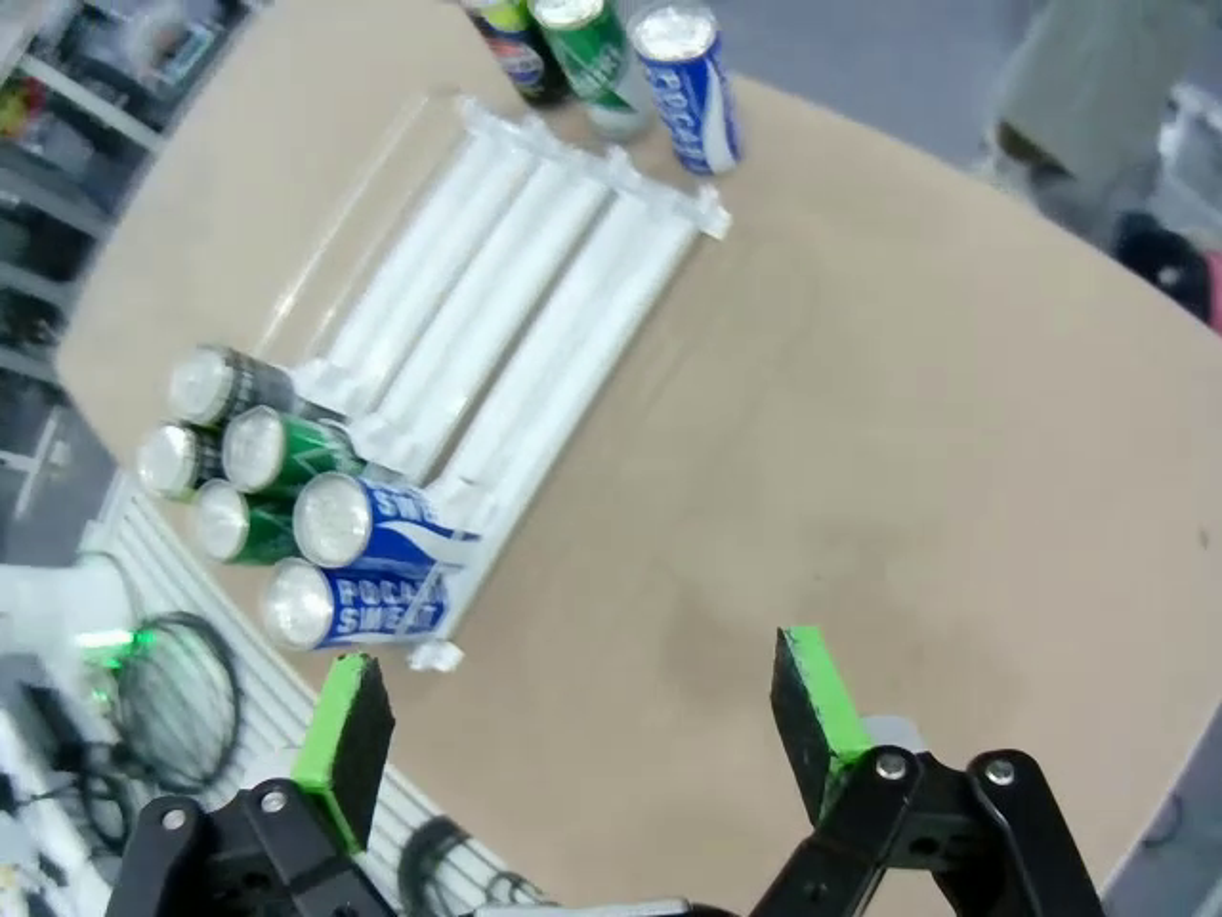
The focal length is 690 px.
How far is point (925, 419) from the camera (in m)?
0.414
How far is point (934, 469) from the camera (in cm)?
40.8
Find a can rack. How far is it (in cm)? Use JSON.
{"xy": [516, 285], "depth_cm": 49.5}
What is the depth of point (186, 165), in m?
0.656
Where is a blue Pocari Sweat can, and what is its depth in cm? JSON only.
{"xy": [354, 524], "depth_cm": 35.1}
